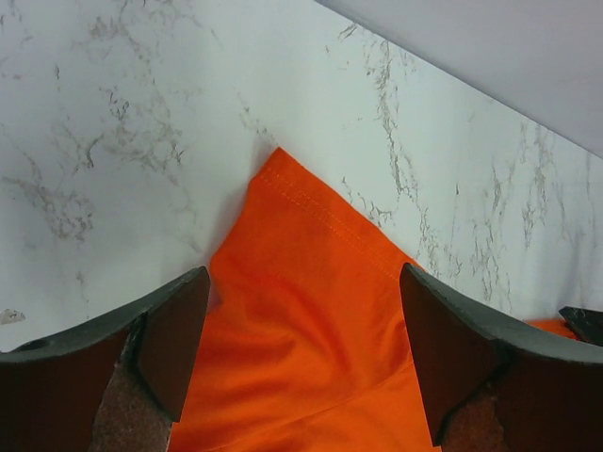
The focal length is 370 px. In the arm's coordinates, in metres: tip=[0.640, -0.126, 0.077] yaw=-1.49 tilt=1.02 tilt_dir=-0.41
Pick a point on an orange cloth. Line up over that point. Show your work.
Orange cloth: at (304, 369)
Going straight down, the gripper lands at: (247, 262)
Gap right in the image ≈ 0.037 m
Gap up in the image ≈ -0.066 m
Image right, in the arm's axes = (cos(yaw), sin(yaw)) = (cos(-1.49), sin(-1.49)) = (0.081, -0.997)
Image up, in the arm's axes = (-sin(yaw), cos(yaw)) = (0.997, 0.081)
Move = gap right * image right + gap up * image up = 0.037 * (0.081, -0.997) + (-0.066) * (0.997, 0.081) = (-0.063, -0.042) m
Target = tip + move = (0.640, -0.126) + (-0.063, -0.042) = (0.577, -0.168) m
Distance to move = sqrt((-0.063)^2 + (-0.042)^2) = 0.076 m
Lined up already (within 0.02 m)? 0.076 >= 0.02, so no
